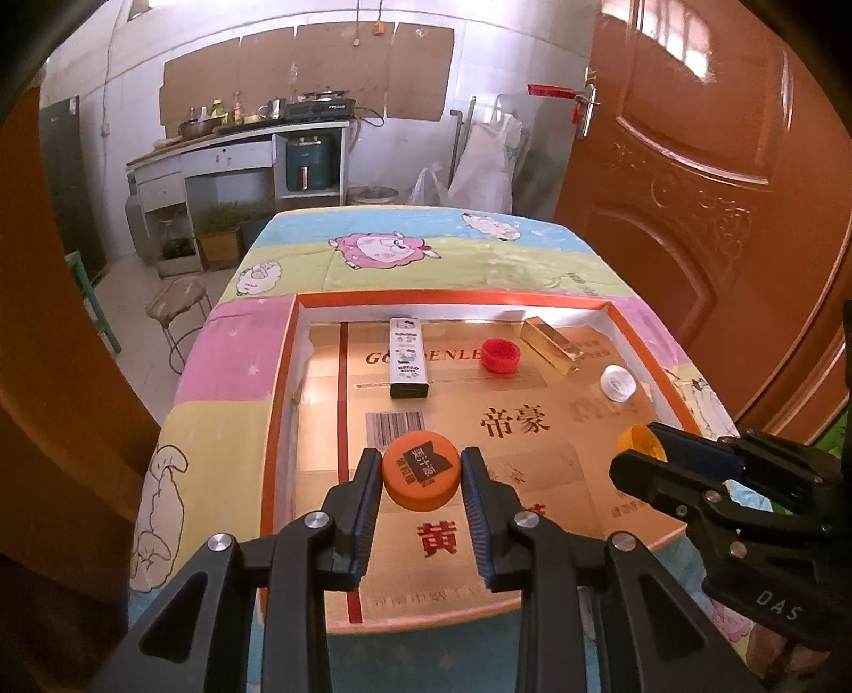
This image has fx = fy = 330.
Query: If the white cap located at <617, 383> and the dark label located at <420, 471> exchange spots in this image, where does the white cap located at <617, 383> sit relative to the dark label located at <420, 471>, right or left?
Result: left
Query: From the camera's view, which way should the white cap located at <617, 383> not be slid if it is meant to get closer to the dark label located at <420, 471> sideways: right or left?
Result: right
